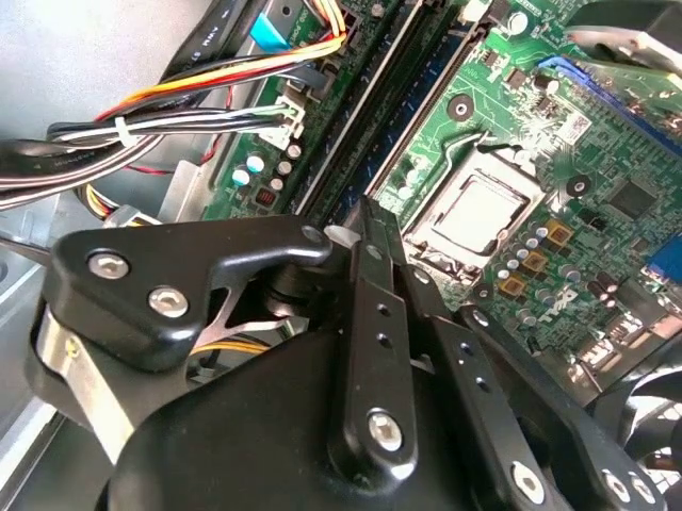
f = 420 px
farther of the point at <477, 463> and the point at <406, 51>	The point at <406, 51>
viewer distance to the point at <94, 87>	0.194 metres
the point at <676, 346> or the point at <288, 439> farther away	The point at <676, 346>
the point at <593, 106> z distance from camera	0.189 metres
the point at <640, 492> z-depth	0.082 metres
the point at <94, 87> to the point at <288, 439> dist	0.197 metres
